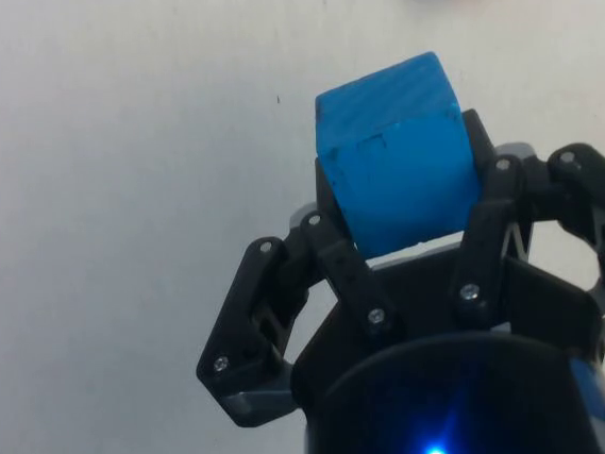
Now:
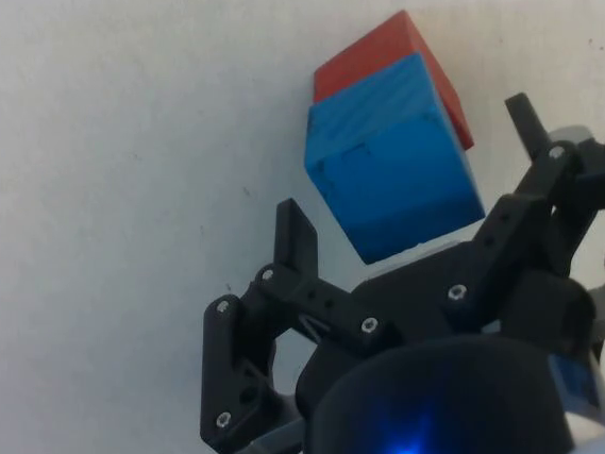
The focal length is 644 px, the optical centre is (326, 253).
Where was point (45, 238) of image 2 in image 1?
[140, 11]
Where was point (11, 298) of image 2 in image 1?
[83, 68]
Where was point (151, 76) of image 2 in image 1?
out of view
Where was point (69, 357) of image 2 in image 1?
[109, 148]
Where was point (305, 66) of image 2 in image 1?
out of view
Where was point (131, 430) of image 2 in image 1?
[135, 248]
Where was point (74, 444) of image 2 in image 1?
[72, 256]
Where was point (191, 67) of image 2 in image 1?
out of view
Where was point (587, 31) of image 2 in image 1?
out of view
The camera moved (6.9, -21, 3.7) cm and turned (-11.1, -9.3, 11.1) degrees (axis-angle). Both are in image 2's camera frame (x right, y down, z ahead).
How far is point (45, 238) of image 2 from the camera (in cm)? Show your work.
In image 1: (140, 11)
Lens distortion: small
Corrected for the turn = (140, 11) rotated by (11.1, 9.3, -11.1) degrees = (180, -96)
Disparity in y = -96 − 238 = -334 px
Pixels from centre = -96 − 253 = -349 px
Depth = (focal length × move down − pixels from centre × move ahead) / disparity = (644 × (-21) − (-349) × 3.7) / (-334) = (-13524 − (-1291.3)) / (-334) = -12232.7 / (-334) = 36.6 cm
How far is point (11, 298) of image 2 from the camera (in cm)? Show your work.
In image 1: (83, 68)
Lens distortion: small
Corrected for the turn = (83, 68) rotated by (11.1, 9.3, -11.1) degrees = (141, -19)
Disparity in y = -19 − 298 = -317 px
Pixels from centre = -19 − 253 = -272 px
Depth = (focal length × move down − pixels from centre × move ahead) / disparity = (644 × (-21) − (-272) × 3.7) / (-317) = (-13524 − (-1006.4)) / (-317) = -12517.6 / (-317) = 39.5 cm
